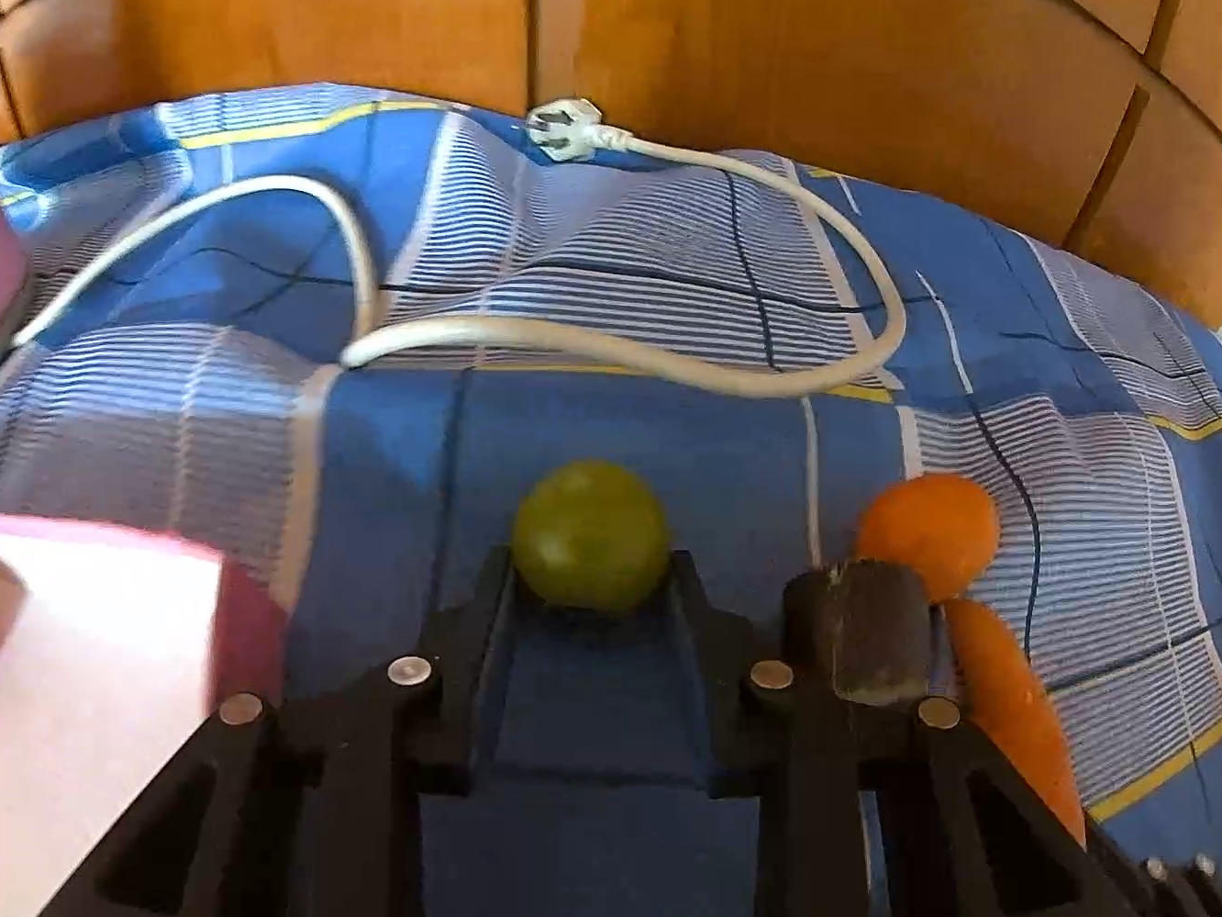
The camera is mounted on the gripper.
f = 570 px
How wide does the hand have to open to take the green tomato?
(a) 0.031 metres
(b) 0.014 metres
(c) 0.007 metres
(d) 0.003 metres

a

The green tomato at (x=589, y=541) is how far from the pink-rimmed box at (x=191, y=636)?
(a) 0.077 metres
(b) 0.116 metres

a

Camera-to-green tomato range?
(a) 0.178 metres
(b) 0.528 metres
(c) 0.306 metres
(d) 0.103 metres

d

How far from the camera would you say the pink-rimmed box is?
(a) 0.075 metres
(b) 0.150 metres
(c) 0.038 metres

a

